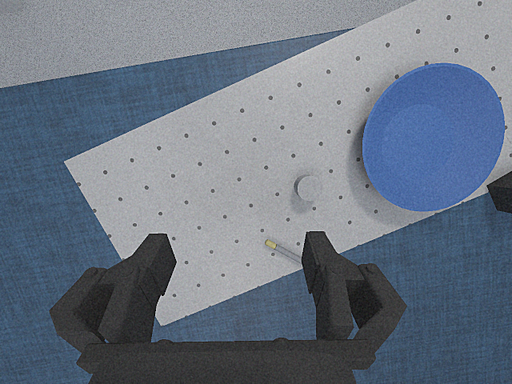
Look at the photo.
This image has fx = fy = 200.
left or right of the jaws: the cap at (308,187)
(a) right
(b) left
a
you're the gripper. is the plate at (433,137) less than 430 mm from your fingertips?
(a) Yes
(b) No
a
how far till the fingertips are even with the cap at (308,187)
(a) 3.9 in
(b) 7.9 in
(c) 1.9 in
a
